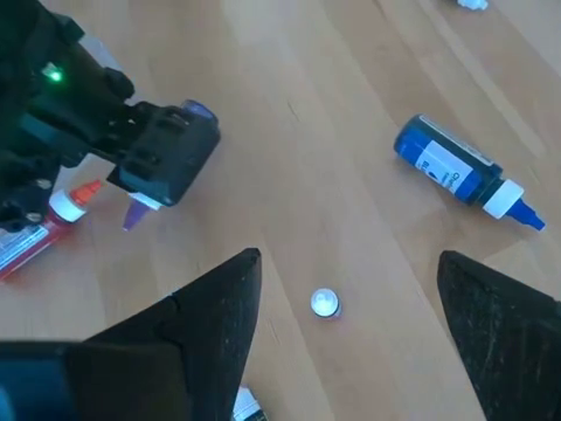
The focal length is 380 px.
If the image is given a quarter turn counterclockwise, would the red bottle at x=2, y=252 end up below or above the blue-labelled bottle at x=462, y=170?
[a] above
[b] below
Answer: b
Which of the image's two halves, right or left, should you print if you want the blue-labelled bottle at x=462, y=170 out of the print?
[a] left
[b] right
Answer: a
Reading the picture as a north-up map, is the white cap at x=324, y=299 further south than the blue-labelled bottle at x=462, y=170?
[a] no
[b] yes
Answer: b
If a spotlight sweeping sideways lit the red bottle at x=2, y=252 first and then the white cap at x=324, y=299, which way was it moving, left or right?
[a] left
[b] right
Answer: b
